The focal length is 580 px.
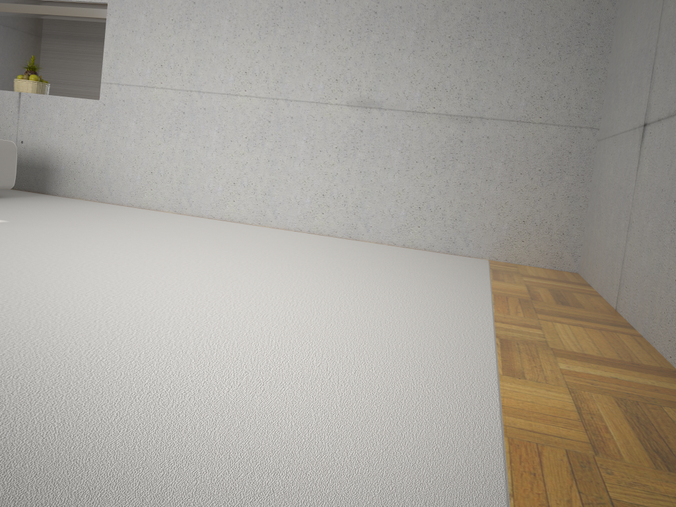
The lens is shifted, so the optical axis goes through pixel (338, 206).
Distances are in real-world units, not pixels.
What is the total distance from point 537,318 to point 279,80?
3.32 m

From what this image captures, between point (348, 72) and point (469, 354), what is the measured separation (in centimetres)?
346

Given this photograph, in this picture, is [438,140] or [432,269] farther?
[438,140]

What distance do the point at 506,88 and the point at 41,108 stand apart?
457 cm

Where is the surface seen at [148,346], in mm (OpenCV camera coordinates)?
(-621, 459, 1911)

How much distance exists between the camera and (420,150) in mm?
5067

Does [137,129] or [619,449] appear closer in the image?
[619,449]

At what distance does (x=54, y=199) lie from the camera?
221 inches

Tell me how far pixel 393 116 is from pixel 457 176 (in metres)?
0.77

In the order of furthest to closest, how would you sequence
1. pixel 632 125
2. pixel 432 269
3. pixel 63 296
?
1. pixel 432 269
2. pixel 632 125
3. pixel 63 296

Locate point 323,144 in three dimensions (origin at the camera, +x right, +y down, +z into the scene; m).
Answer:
(-0.13, -0.56, 5.27)

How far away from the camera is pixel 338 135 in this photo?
523 centimetres

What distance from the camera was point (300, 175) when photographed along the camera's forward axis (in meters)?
5.34

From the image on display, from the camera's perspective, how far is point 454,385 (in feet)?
6.20

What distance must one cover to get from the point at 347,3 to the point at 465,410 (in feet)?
13.9

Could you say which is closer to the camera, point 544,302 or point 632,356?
point 632,356

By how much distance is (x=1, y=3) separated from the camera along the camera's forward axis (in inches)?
250

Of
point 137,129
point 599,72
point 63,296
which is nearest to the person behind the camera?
point 63,296

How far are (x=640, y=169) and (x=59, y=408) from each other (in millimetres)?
3136

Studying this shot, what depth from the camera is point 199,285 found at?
112 inches

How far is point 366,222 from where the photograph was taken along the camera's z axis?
5211 millimetres

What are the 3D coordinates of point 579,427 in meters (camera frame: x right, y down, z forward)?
(0.69, 0.63, 1.67)

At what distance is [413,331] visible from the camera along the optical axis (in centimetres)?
248
